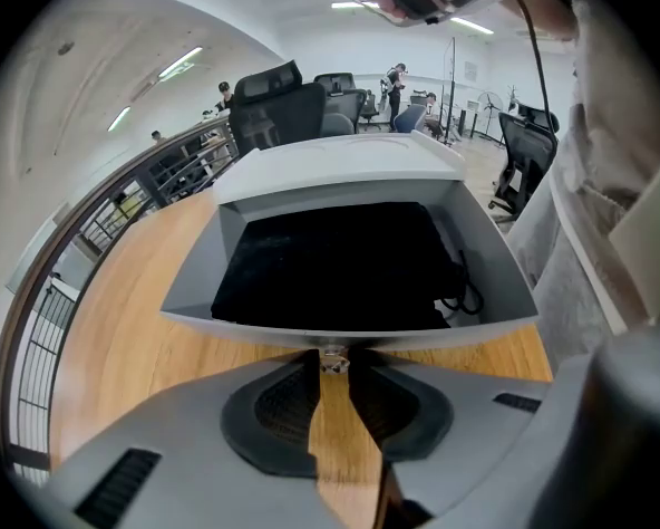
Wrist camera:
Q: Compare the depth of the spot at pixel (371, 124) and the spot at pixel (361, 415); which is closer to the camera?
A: the spot at pixel (361, 415)
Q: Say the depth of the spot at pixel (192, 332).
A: 138 mm
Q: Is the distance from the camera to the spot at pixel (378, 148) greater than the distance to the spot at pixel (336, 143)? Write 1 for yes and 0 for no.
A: 0
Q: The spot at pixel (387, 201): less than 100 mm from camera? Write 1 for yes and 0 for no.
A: 0
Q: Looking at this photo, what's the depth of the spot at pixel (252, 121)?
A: 614 mm
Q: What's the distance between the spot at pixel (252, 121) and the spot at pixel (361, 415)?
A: 1014 mm
